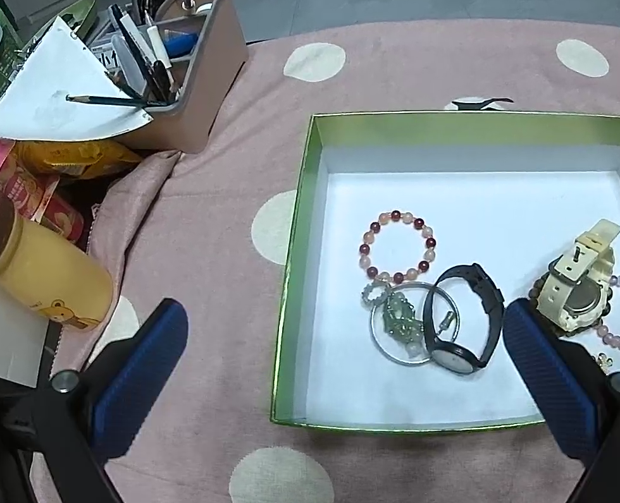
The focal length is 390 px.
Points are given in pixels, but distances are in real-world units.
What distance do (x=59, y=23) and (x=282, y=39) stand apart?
27.6 cm

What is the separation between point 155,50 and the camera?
0.31 m

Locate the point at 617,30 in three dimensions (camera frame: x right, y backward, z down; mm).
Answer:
(413, -334, -280)

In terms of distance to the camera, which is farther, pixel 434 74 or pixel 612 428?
pixel 434 74

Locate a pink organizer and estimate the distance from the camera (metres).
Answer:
(192, 69), 0.322 metres

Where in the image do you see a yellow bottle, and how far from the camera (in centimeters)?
(40, 270), 24.3 centimeters

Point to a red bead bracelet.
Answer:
(396, 246)

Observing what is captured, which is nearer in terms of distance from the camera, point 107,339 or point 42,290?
point 42,290

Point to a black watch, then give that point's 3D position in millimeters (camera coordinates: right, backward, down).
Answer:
[464, 320], at (106, -254, 51)

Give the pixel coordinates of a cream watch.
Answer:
(578, 290)

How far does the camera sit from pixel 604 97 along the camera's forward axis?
305 millimetres

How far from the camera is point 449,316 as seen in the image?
25.7 cm

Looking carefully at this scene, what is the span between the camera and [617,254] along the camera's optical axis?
0.793 feet

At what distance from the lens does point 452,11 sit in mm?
1079

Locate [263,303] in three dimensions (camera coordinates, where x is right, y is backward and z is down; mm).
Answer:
(-35, -293, 39)

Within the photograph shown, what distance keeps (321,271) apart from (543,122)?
0.20 meters

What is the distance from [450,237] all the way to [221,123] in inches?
10.04

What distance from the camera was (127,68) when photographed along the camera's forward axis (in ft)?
1.06

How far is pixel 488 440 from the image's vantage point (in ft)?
0.72

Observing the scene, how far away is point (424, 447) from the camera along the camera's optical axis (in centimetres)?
22.7

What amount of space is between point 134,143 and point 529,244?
1.266 ft

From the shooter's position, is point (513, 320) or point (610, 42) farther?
point (610, 42)
